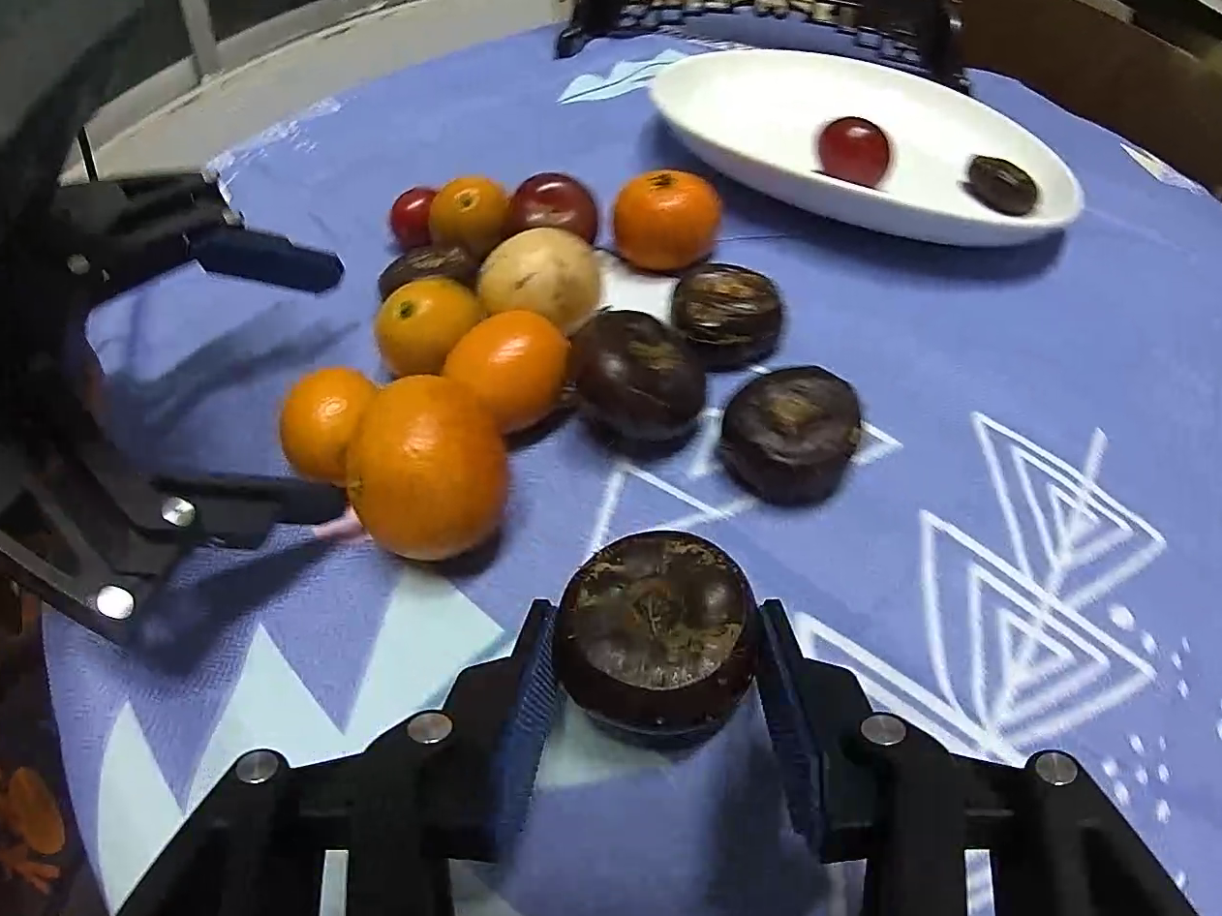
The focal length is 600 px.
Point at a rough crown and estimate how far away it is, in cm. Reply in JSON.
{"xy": [653, 630], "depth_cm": 10.7}
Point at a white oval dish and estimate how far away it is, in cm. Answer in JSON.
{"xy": [753, 97], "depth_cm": 33.9}
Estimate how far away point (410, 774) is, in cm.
6.3
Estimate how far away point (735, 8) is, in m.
0.456
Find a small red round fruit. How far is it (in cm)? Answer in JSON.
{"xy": [851, 149], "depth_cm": 24.5}
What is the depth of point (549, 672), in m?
0.106
